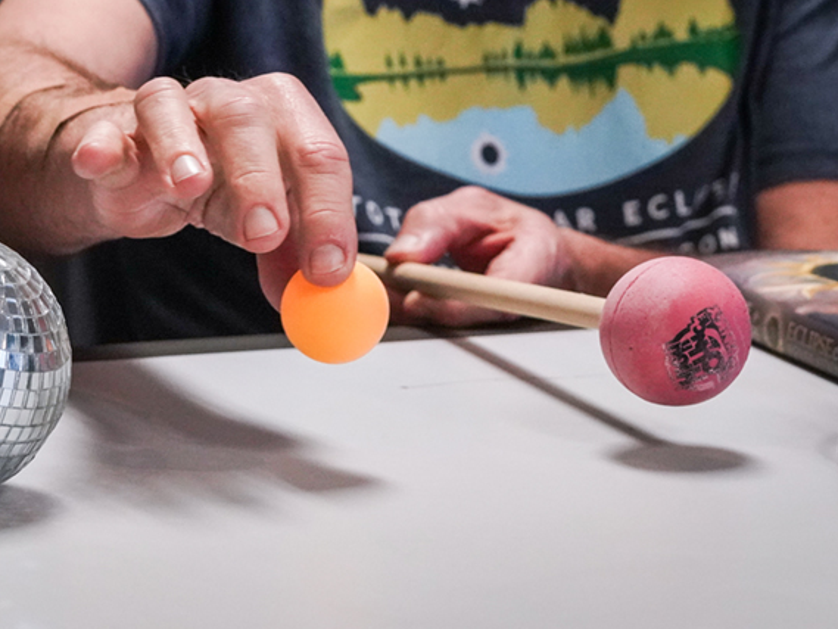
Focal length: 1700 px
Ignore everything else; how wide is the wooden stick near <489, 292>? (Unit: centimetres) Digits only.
1.1
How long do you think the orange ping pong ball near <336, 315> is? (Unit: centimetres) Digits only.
4.1
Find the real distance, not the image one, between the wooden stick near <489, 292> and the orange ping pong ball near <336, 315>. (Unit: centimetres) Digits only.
9.8
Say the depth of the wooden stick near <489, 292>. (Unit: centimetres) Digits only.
71.4
